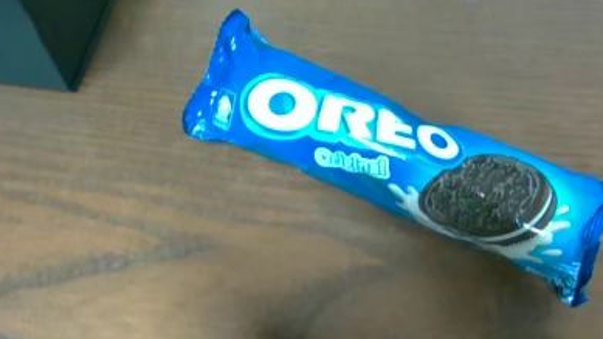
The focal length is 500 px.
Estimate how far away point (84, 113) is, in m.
0.25
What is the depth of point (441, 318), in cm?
20.9
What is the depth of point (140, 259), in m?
0.22
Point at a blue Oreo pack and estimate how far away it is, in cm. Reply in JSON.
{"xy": [495, 198], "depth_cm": 18.6}
